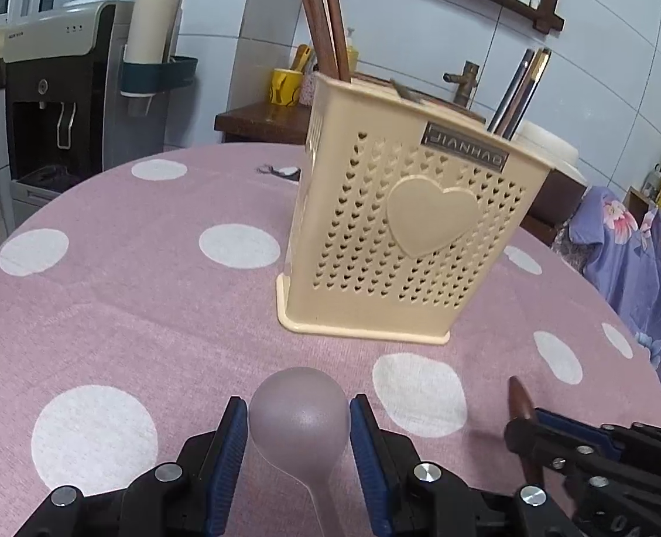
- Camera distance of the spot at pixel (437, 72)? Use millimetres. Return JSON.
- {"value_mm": 963}
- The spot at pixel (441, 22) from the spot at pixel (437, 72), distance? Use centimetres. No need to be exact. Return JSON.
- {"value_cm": 17}
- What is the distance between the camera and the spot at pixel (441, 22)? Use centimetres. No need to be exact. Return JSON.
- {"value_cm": 87}
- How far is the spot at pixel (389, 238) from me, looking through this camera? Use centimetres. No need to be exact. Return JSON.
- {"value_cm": 20}
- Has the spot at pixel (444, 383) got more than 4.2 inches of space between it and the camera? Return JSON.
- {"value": true}
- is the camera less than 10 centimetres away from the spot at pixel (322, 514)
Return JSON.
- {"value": false}
